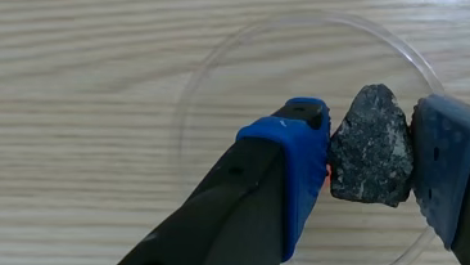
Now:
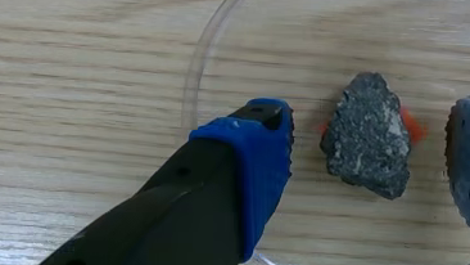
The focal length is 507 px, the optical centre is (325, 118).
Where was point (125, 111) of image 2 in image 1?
[126, 158]
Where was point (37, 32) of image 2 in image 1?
[60, 104]
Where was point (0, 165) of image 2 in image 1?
[29, 208]
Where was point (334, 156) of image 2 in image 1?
moved
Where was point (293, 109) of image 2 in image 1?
moved
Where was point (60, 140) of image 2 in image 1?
[77, 185]
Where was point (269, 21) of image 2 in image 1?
[231, 84]
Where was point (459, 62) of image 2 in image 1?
hidden
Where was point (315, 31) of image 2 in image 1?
[266, 89]
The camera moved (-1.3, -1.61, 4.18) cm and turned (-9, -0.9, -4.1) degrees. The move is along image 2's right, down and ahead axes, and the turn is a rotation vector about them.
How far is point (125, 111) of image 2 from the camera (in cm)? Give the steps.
In image 1: (126, 158)
Lens distortion: small
Without the rotation = (126, 158) rotated by (9, 0.9, 4.1) degrees = (135, 64)
Parallax in y = 64 - 111 = -47 px
Pixels from centre = 64 - 118 = -54 px
Depth = (focal length × move down - pixels from centre × move ahead) / parallax = (507 × (-1.61) - (-54) × 4.18) / (-47) = (-816.27 - (-225.72)) / (-47) = -590.55 / (-47) = 12.6 cm
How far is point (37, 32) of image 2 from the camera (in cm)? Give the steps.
In image 1: (60, 104)
Lens distortion: small
Without the rotation = (60, 104) rotated by (9, 0.9, 4.1) degrees = (70, 5)
Parallax in x = 70 - 37 = 33 px
Pixels from centre = 70 - 325 = -255 px
Depth = (focal length × move right - pixels from centre × move ahead) / parallax = (507 × (-1.3) - (-255) × 4.18) / 33 = (-659.1 - (-1065.9)) / 33 = 406.8 / 33 = 12.3 cm
